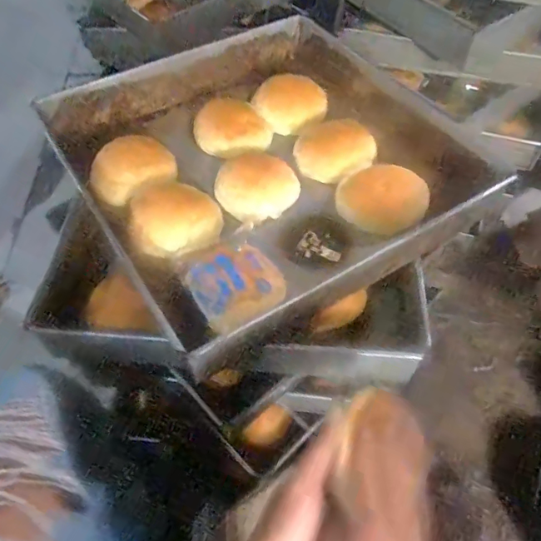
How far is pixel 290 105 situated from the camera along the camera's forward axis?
0.67 meters

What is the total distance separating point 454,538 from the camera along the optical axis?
77.3 cm

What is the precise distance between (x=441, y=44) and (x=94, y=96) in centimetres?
58.0

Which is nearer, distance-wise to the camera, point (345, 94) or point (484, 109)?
point (345, 94)

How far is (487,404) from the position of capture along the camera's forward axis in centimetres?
93.1

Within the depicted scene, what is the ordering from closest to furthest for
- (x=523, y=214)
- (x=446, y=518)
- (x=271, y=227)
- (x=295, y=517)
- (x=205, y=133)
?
(x=295, y=517) < (x=271, y=227) < (x=205, y=133) < (x=446, y=518) < (x=523, y=214)

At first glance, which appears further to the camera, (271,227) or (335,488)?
(271,227)

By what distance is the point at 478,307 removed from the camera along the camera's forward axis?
1079 millimetres

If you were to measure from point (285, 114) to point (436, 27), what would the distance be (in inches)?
13.85

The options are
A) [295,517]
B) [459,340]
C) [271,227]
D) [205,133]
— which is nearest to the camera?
[295,517]

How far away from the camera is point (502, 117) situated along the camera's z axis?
852 millimetres

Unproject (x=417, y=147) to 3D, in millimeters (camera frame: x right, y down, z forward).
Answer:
(202, -169, 671)

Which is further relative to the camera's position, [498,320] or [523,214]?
[523,214]

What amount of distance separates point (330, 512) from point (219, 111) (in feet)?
1.63

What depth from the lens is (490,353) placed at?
97.5 centimetres

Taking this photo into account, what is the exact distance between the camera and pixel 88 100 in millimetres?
624

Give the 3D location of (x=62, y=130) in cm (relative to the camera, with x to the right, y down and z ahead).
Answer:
(-26.7, -18.0, 62.7)

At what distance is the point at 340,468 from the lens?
31.4cm

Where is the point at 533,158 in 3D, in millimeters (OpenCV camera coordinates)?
(467, -199, 870)

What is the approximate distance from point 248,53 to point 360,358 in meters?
0.48

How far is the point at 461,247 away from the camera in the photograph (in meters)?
1.09

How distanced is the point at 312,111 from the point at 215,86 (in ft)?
0.49

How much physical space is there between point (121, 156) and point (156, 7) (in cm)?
67.6
